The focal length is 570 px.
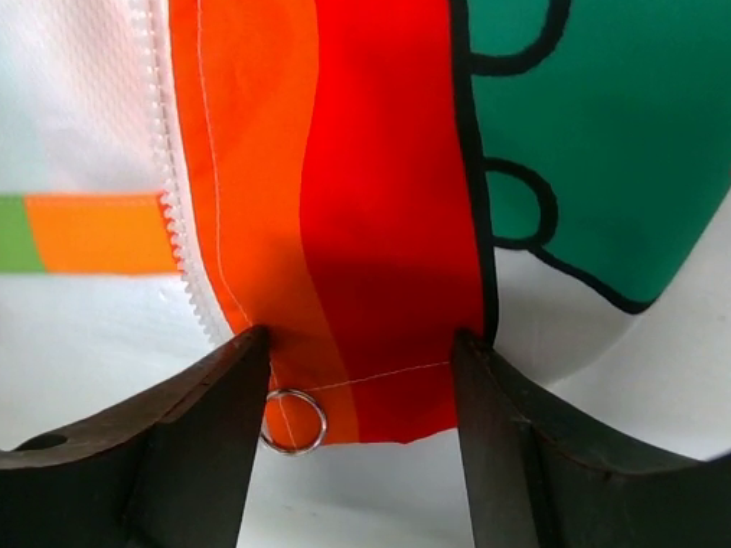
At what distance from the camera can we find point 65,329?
0.540 feet

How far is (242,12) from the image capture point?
4.60 inches

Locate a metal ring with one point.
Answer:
[293, 421]

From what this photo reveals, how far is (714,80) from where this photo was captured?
0.378ft

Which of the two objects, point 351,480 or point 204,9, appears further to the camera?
point 351,480

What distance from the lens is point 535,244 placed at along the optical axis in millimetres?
133

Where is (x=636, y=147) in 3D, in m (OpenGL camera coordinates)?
(0.059, 0.028, -0.122)

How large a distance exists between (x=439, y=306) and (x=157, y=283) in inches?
3.00

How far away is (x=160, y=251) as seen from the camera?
0.495 feet

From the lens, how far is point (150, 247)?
151mm

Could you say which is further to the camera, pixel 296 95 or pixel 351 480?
pixel 351 480

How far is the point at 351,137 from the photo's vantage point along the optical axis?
125mm

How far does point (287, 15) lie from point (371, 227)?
0.159ft

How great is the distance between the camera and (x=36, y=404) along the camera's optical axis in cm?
17.5

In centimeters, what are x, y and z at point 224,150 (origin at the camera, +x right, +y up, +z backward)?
(-3.2, 2.8, -13.0)

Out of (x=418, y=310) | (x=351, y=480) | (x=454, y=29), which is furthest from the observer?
(x=351, y=480)

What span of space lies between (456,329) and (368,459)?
0.169ft

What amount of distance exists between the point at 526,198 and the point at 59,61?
0.382 ft
